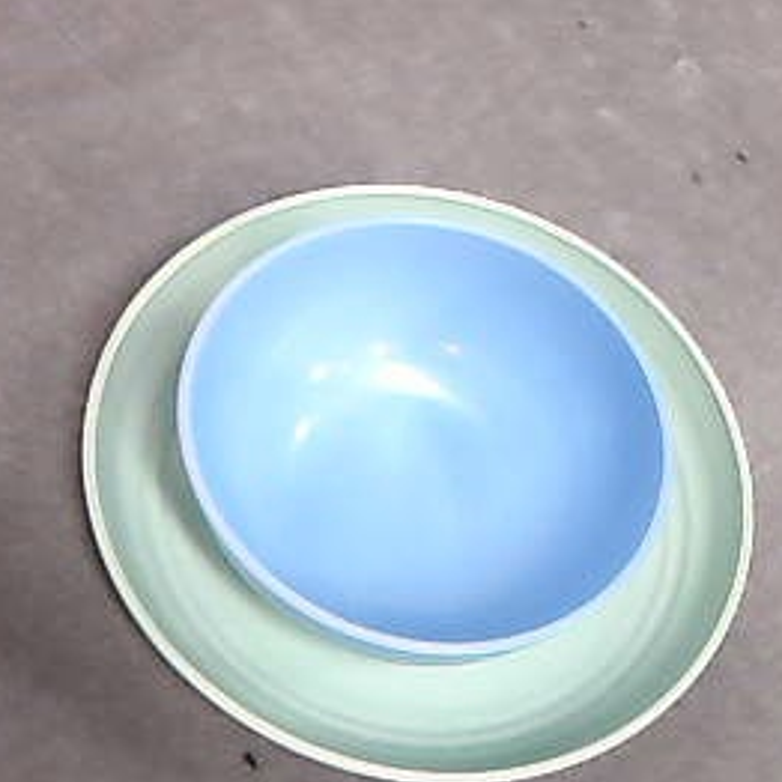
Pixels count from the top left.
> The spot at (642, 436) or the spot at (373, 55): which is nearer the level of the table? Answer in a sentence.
The spot at (373, 55) is lower.
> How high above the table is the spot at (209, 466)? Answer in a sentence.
It's 1.3 inches up.
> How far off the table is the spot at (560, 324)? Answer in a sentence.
It's 1.3 inches up.
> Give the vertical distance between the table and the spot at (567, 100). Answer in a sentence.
Its height is 0.0 inches.
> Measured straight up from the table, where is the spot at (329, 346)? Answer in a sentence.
Its height is 0.6 inches.
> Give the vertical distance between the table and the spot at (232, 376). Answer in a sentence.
It's 1.2 inches up.
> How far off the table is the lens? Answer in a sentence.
It's 14.7 inches up.
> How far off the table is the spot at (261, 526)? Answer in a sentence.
Its height is 0.6 inches.
